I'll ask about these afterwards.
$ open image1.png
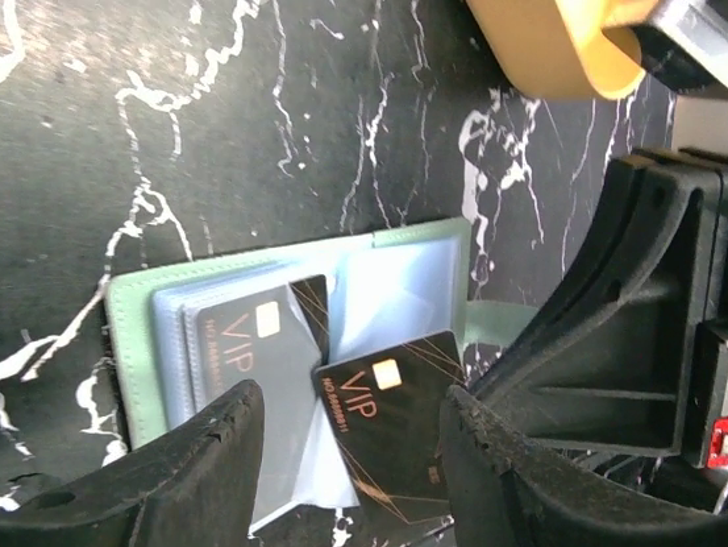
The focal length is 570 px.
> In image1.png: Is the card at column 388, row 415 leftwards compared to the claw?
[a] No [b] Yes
a
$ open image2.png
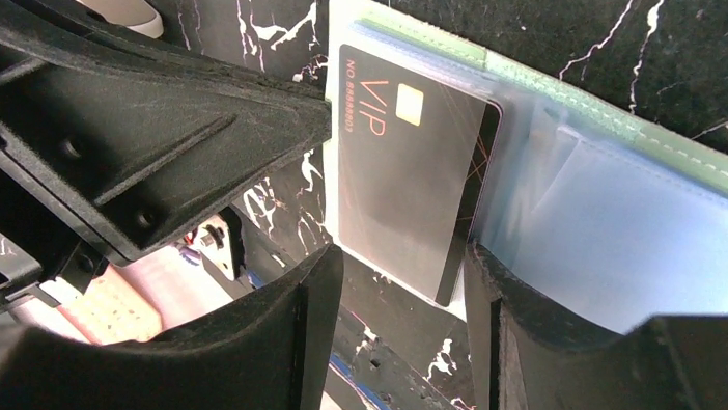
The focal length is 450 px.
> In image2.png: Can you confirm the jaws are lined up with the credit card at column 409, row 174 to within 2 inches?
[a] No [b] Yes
b
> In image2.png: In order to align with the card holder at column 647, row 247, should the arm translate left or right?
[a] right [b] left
a
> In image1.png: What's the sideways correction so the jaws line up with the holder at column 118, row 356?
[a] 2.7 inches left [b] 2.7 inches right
a
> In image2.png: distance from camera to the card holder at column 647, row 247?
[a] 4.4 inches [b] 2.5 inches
a
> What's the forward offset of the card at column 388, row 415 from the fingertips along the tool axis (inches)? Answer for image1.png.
1.2 inches
